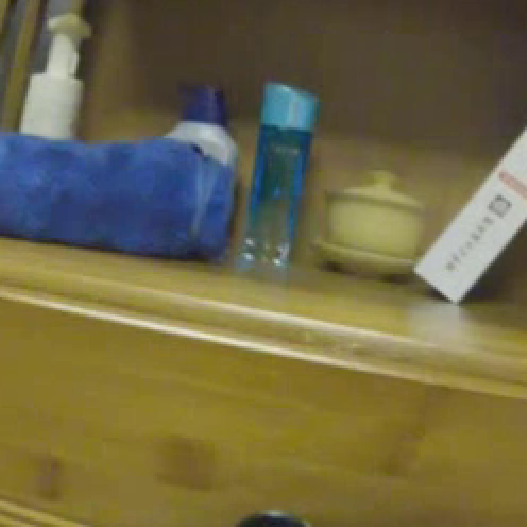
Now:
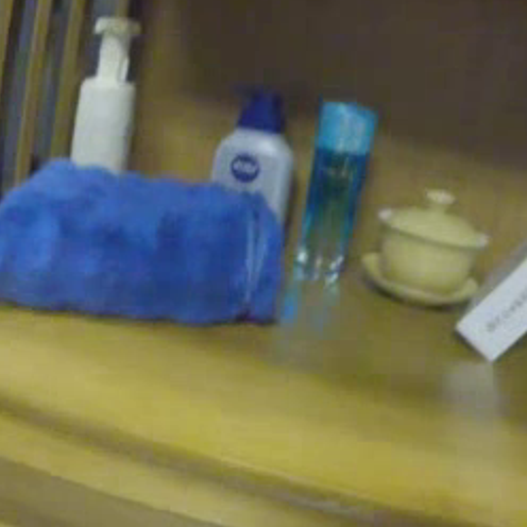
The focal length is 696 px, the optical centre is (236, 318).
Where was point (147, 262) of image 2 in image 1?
[94, 178]
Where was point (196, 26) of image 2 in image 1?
[143, 39]
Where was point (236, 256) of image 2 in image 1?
[186, 180]
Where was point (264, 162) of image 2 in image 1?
[208, 146]
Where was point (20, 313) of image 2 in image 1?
out of view
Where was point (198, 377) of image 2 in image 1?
[147, 272]
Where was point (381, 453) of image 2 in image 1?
[357, 319]
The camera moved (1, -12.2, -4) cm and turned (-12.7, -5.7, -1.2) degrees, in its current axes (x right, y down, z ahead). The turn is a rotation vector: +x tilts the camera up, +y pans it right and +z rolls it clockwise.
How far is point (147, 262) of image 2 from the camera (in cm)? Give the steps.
In image 1: (94, 178)
Lens distortion: too large to triangulate
Depth by eye ≈ 35.9 cm
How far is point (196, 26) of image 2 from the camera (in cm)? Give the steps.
In image 1: (143, 39)
Lens distortion: too large to triangulate
Depth by eye ≈ 53.2 cm
